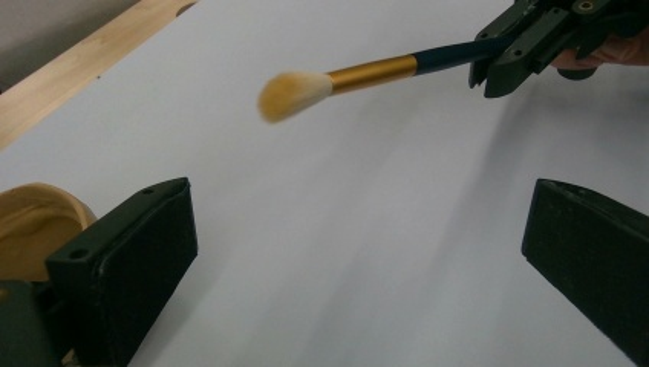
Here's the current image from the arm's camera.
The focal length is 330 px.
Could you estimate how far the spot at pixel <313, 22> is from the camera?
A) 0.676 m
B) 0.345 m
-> B) 0.345 m
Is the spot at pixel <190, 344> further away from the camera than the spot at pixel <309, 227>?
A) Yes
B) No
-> B) No
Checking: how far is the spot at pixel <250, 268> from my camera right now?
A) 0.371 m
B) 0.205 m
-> B) 0.205 m
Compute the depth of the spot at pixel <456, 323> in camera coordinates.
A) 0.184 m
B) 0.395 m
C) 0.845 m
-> A) 0.184 m
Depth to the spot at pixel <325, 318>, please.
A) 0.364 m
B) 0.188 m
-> B) 0.188 m
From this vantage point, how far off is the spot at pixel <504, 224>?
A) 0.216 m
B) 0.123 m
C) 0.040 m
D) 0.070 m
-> A) 0.216 m
